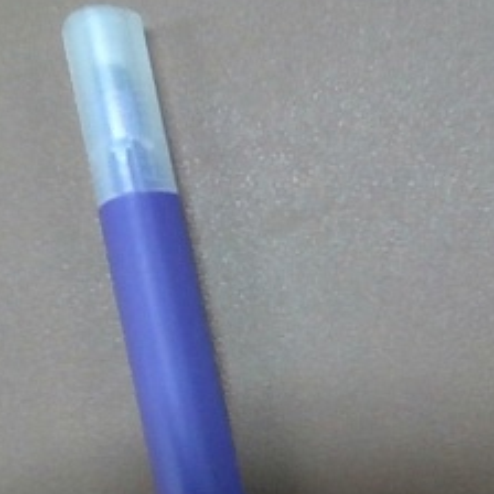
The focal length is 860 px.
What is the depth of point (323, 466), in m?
0.154
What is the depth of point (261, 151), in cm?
15.4
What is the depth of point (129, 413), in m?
0.156
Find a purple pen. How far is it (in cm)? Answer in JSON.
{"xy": [179, 393], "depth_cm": 14.5}
